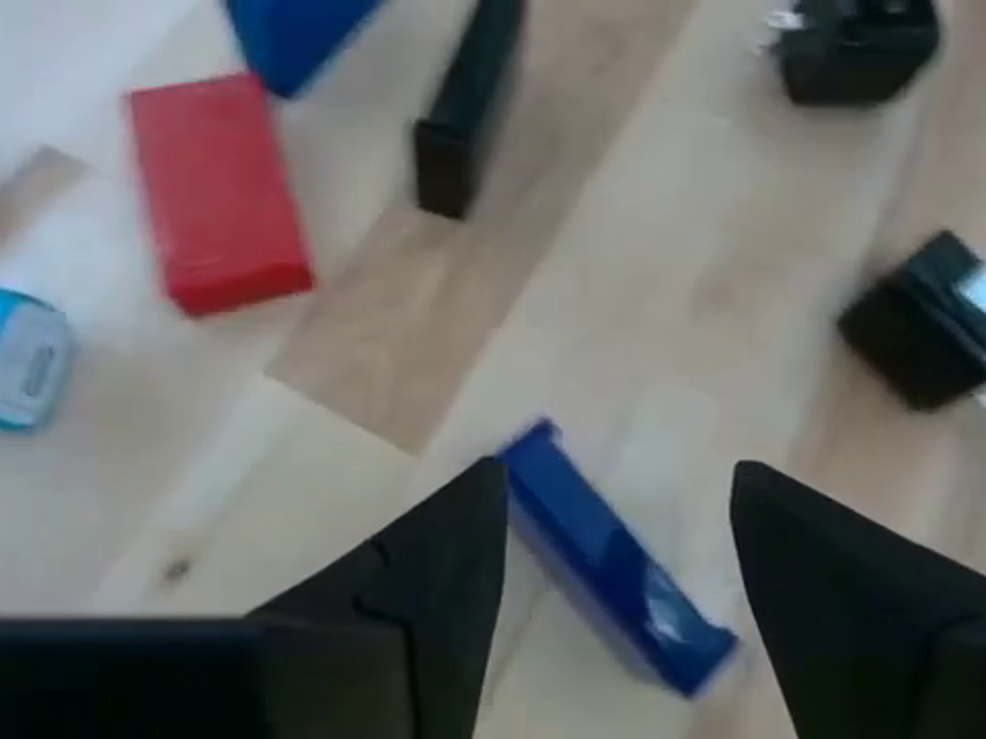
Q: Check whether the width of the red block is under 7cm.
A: yes
